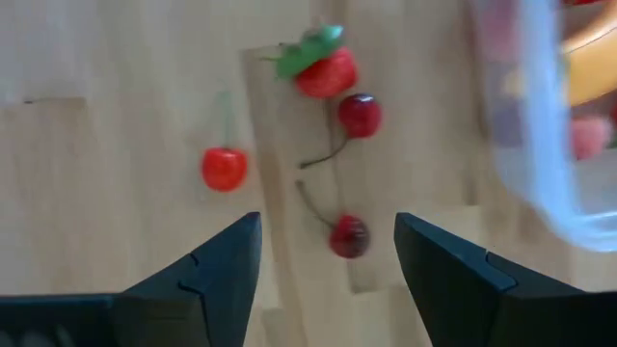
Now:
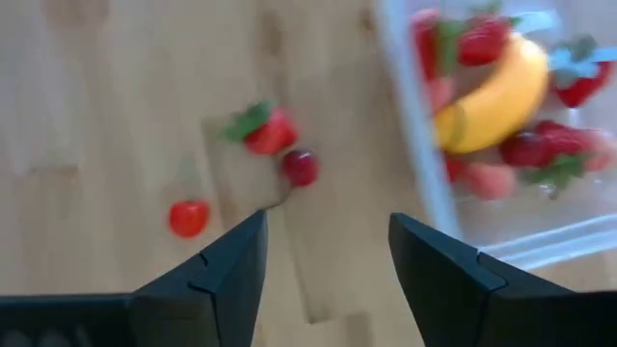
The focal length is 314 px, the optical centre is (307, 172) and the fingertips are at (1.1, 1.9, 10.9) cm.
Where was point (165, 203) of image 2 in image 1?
[195, 150]
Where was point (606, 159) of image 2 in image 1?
out of view
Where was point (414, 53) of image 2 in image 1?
out of view
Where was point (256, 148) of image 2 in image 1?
[308, 90]
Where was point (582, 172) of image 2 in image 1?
out of view
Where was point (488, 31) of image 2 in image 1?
out of view
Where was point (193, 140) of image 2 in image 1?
[230, 75]
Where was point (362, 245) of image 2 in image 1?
[430, 204]
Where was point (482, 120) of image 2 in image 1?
[589, 69]
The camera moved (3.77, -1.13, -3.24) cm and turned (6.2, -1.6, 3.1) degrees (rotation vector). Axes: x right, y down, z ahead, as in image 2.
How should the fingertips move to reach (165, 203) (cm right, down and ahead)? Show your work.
Match in image 1: (195, 150)
Lens distortion: small
Corrected for the turn = (195, 150) rotated by (-6.2, 1.6, -3.1) degrees = (205, 190)
Disparity in x = 205 - 165 = 40 px
Pixels from centre = 205 - 307 = -102 px
Depth = (focal length * move right - pixels from centre * move ahead) / disparity = (314 * 3.77 - (-102) * (-3.24)) / 40 = (1183.78 - 330.48) / 40 = 853.3 / 40 = 21.3 cm
Right of the camera = (x - centre x) * depth / focal length = (165 - 307) * 21.3 / 314 = -9.6 cm
Down from the camera = (y - centre y) * depth / focal length = (203 - 172) * 21.3 / 314 = 2.1 cm
Offset = (right, down, depth) - fingertips = (-9.6, 2.1, 21.3) - (1.1, 1.9, 10.9) = (-10.7, 0.2, 10.4) cm
If I closed now, would that point be between the fingertips? no
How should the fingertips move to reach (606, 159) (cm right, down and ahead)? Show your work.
Match in image 1: out of view, so can't triangulate
Depth by eye ~ 20.4 cm
Right of the camera ~ 19.7 cm
Down from the camera ~ -0.9 cm
Offset = (right, down, depth) - fingertips = (19.7, -0.9, 20.4) - (1.1, 1.9, 10.9) = (18.6, -2.8, 9.5) cm
If I closed now, would that point be between the fingertips? no
